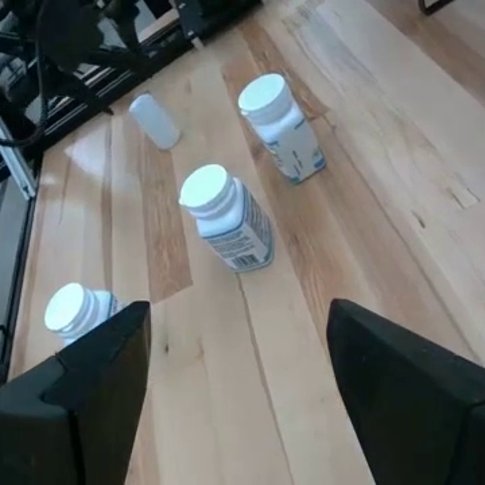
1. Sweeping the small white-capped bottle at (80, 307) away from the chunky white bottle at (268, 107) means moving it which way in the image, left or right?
left
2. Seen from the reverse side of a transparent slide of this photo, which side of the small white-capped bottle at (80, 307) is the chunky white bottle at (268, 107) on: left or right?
left
